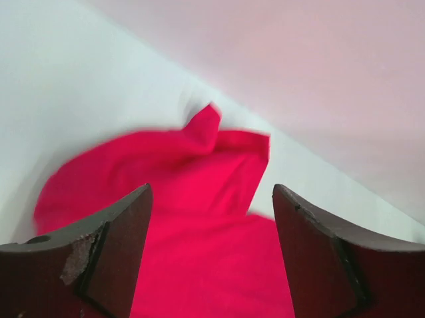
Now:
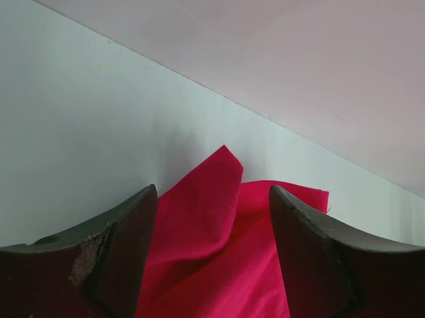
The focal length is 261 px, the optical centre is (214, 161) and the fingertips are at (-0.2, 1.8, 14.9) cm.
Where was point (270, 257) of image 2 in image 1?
[237, 164]
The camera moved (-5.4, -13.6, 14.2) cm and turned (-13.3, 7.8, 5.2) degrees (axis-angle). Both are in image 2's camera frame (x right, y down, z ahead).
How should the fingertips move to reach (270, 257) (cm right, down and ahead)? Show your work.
Match in image 1: (237, 164)
Lens distortion: small
With the camera's turn undone = (237, 164) rotated by (13.3, -7.8, -5.2) degrees = (199, 102)
Parallax in y = 102 − 257 = -155 px
Pixels from centre = 102 − 161 = -59 px
Depth = (focal length × move down − pixels from centre × move ahead) / parallax = (261 × (-13.6) − (-59) × 14.2) / (-155) = (-3549.6 − (-837.8)) / (-155) = -2711.8 / (-155) = 17.5 cm
Right of the camera = (x − centre x) × depth / focal length = (270 − 214) × 17.5 / 261 = 3.8 cm
Down from the camera = (y − centre y) × depth / focal length = (257 − 161) × 17.5 / 261 = 6.4 cm
Offset = (right, down, depth) − fingertips = (3.8, 6.4, 17.5) − (-0.2, 1.8, 14.9) = (4.0, 4.6, 2.6) cm
Between the fingers? no
